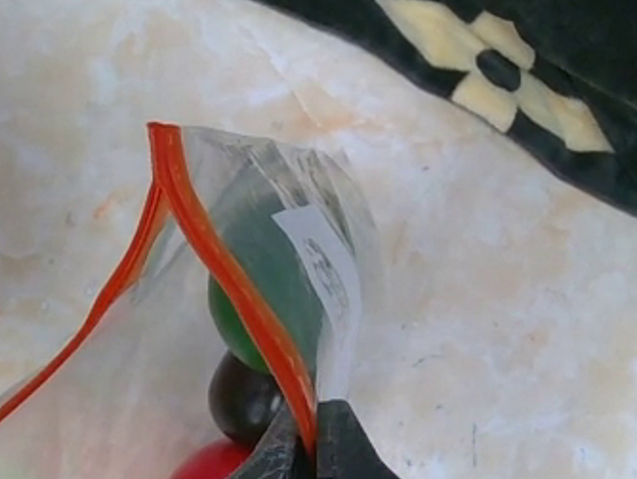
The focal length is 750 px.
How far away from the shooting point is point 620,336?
432mm

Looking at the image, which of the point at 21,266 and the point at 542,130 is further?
the point at 542,130

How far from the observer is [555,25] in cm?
36.3

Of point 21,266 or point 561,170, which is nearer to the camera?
point 21,266

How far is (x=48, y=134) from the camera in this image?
40.6 cm

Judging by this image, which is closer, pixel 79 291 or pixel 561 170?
pixel 79 291

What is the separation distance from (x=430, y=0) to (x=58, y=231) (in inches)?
9.56

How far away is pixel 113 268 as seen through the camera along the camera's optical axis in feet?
1.318

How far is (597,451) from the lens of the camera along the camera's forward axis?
16.61 inches

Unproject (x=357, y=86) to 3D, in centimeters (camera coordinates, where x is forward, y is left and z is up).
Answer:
(43.1, -2.2, 8.5)

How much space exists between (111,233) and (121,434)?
0.106 m

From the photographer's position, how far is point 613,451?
42.3 centimetres

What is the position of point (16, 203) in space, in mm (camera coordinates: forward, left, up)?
(399, 159, 19)

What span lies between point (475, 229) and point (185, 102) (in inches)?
6.96

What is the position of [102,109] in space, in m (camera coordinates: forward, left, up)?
(0.411, 0.116, 0.069)

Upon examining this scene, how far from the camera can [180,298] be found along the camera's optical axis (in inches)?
15.74

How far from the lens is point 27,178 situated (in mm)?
402

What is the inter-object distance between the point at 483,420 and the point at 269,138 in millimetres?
199

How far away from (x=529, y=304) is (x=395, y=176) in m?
0.107

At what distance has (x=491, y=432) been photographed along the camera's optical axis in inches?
16.36

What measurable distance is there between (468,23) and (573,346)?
0.193 meters
